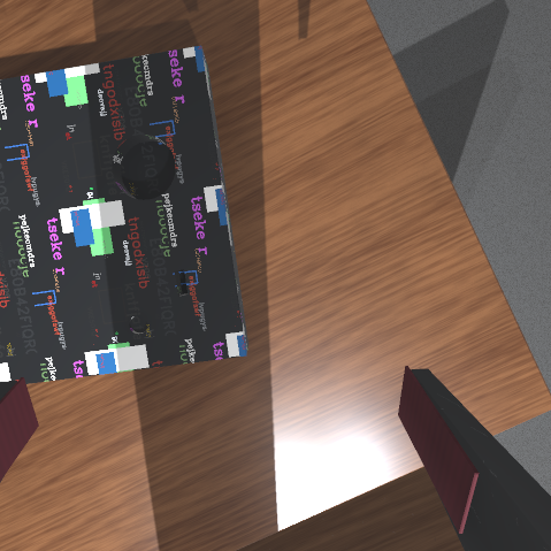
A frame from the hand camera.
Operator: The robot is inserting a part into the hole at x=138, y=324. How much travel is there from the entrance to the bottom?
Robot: 0.3 centimetres
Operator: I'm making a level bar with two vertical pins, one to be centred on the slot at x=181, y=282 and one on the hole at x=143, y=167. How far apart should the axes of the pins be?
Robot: 8.0 centimetres
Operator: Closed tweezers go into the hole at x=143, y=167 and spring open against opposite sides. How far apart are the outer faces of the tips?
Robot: 4.3 centimetres
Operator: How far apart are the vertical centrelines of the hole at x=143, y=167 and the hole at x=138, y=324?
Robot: 10.6 centimetres
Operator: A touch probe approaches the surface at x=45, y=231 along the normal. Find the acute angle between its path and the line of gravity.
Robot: 0°
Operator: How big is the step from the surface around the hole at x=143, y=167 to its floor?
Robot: 1.6 centimetres
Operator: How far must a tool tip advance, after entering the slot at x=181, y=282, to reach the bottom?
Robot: 1.2 centimetres
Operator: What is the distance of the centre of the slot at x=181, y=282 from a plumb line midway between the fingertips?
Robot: 4.6 centimetres
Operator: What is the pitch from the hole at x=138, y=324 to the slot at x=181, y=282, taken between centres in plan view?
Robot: 4.2 centimetres
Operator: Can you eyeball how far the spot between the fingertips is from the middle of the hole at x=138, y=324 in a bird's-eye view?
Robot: 7.6 centimetres
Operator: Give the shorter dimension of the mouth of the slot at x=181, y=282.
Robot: 0.7 centimetres
